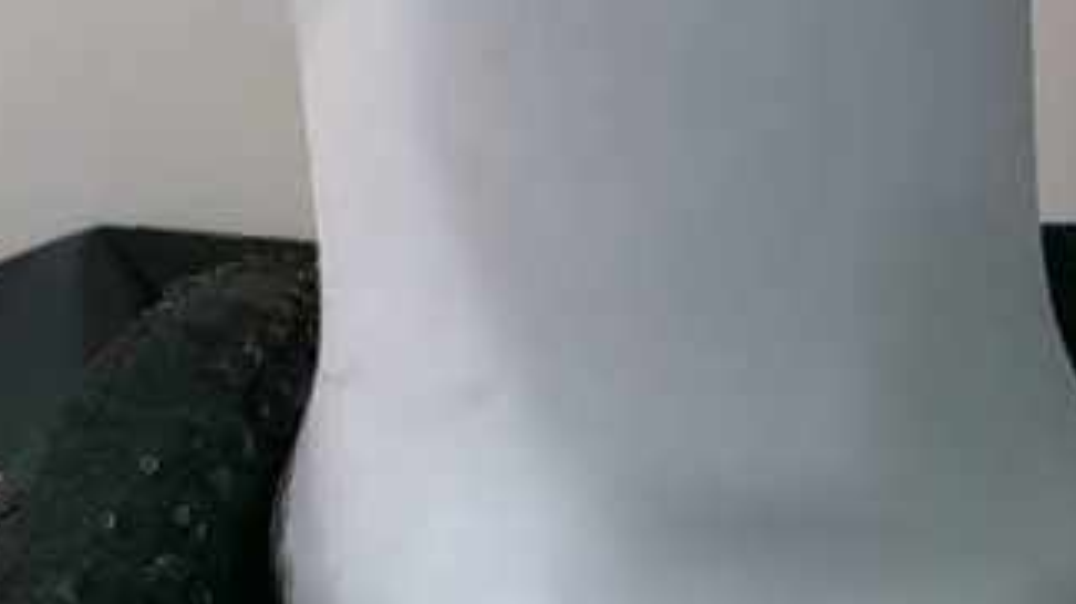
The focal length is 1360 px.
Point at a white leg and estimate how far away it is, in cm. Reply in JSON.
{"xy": [728, 599], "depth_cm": 5.7}
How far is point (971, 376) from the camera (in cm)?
6.2
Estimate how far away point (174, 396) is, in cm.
7.2
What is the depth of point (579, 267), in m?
0.060
